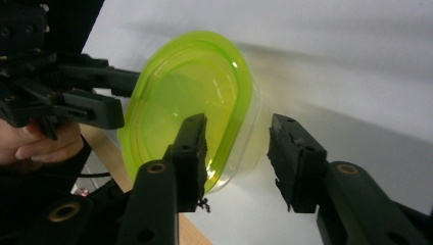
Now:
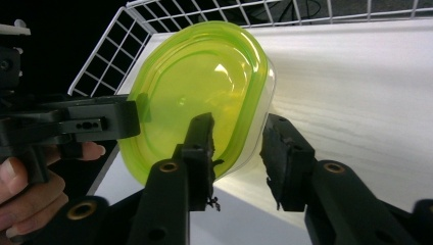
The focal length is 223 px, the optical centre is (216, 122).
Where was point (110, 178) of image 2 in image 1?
[92, 37]
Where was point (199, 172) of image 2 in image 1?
on the gripper
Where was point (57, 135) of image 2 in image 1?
moved
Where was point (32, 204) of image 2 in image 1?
moved
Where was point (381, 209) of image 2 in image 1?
on the gripper
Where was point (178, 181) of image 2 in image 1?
on the gripper
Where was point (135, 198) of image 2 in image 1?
on the gripper
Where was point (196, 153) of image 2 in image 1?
on the gripper
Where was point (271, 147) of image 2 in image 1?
on the gripper
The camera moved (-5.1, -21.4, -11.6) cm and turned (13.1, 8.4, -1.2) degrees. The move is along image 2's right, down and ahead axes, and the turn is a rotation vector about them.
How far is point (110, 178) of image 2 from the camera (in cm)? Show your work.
In image 1: (92, 37)
Lens distortion: small
With the camera's turn undone = (92, 37) rotated by (-13.1, -8.4, 1.2) degrees = (56, 83)
Disparity in y = 83 - 178 = -95 px
Pixels from centre = 83 - 122 = -39 px
Depth = (focal length × move down - pixels from centre × move ahead) / disparity = (223 × (-21.4) - (-39) × (-11.6)) / (-95) = (-4772.2 - 452.4) / (-95) = -5224.6 / (-95) = 55.0 cm
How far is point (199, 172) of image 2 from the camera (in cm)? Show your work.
In image 1: it moves with the camera, so can't triangulate
Estimated depth ≈ 8.0 cm
